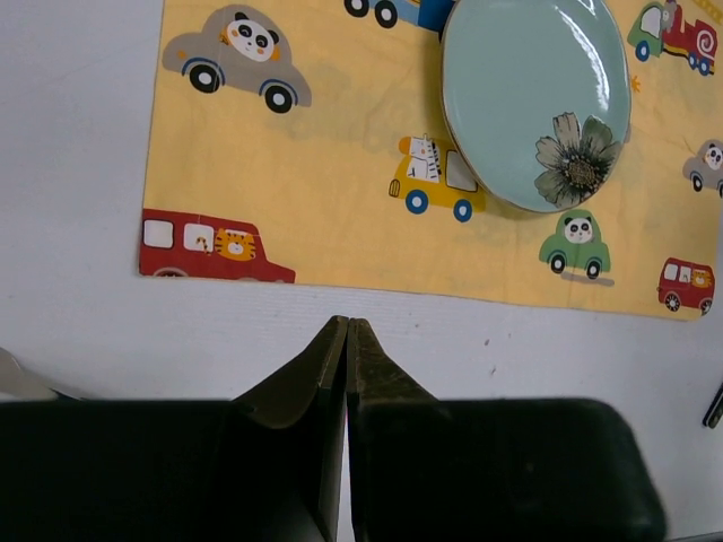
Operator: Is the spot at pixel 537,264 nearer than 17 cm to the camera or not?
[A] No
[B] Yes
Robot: [A]
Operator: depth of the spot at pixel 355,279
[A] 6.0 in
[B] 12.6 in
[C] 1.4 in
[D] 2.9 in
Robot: [B]
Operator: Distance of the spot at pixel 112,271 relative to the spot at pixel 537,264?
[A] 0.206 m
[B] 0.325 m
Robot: [B]
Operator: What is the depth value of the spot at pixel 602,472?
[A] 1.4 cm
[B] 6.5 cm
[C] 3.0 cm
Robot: [C]
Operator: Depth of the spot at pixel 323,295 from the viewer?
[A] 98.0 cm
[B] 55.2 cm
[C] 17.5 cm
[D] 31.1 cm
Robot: [D]
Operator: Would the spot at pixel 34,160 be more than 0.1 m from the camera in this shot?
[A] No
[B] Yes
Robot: [B]
